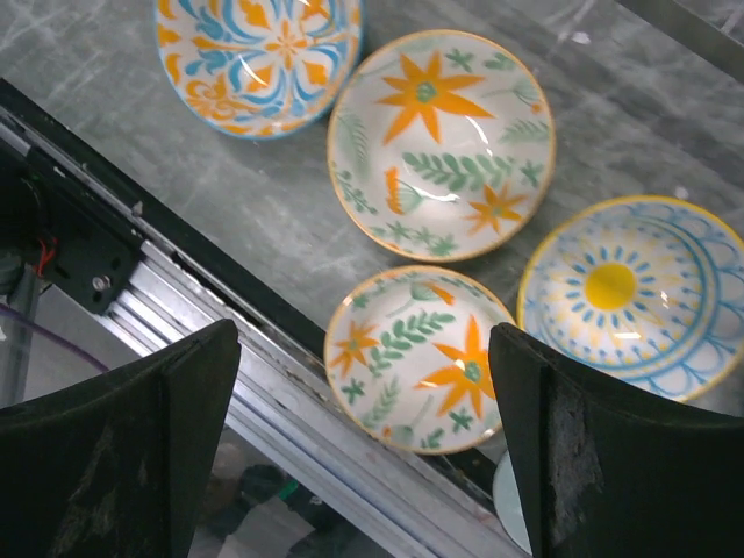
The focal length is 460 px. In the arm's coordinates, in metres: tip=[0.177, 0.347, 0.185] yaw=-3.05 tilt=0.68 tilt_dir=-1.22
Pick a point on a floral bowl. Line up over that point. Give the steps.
Floral bowl: at (259, 66)
Going straight down, the gripper lands at: (417, 259)
Gap right in the image ≈ -0.111 m
Gap up in the image ≈ 0.116 m
Image right, in the arm's axes = (cos(yaw), sin(yaw)) = (cos(-3.05), sin(-3.05)) = (-0.996, -0.091)
Image up, in the arm's axes = (-sin(yaw), cos(yaw)) = (0.091, -0.996)
Move = gap right × image right + gap up × image up = -0.111 × (-0.996, -0.091) + 0.116 × (0.091, -0.996) = (0.121, -0.105) m
Goal = tip + move = (0.177, 0.347) + (0.121, -0.105) = (0.298, 0.242) m
Distance to move = √(0.121² + (-0.105)²) = 0.160 m
Lined up to begin with (within 0.02 m)? 0.160 ≥ 0.02, so no
